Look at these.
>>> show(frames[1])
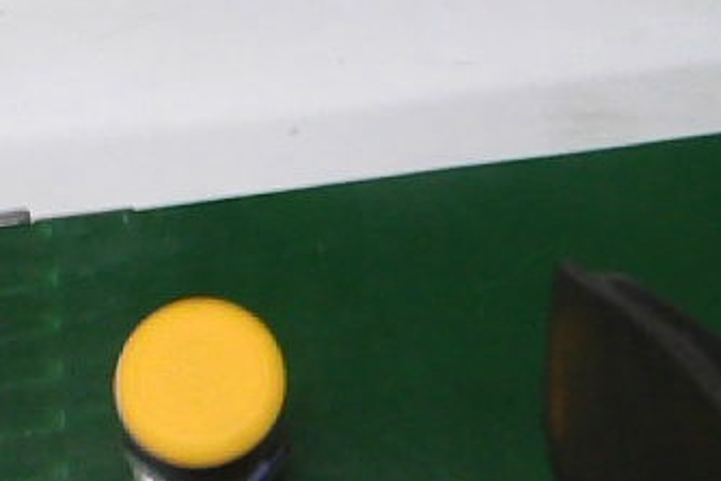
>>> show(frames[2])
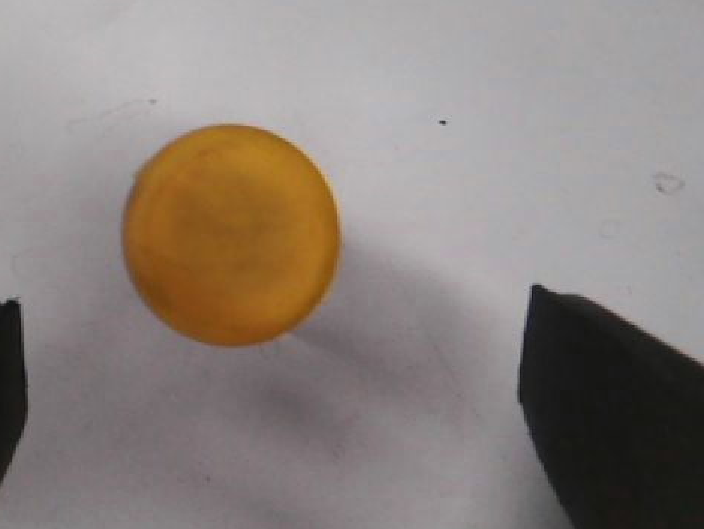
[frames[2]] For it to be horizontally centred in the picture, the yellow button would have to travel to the right.
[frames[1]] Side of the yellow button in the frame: left.
